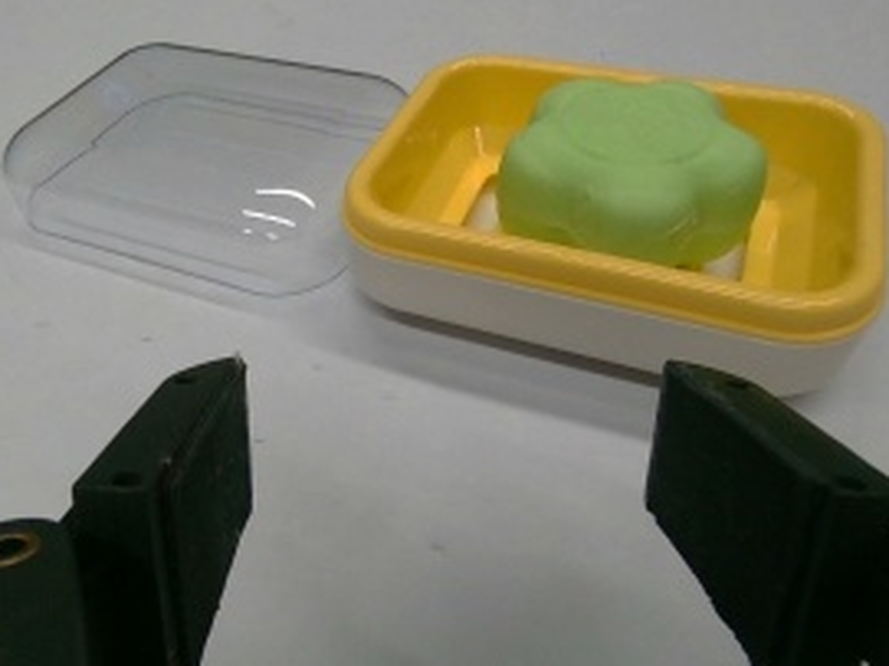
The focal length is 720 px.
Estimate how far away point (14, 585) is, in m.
0.060
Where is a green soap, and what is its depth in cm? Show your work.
Pixel: (634, 175)
Edge pixels: (511, 142), (759, 189)
Span in the image = sqrt((759 - 511)^2 + (189 - 142)^2) = 252 px
Real span: about 6.0 cm
Depth = focal length * real span / span in the image = 720 * 6.0 / 252 = 17.1 cm
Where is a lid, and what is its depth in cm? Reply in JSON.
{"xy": [178, 165], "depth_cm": 26.5}
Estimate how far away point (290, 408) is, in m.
0.187
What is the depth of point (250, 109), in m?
0.285
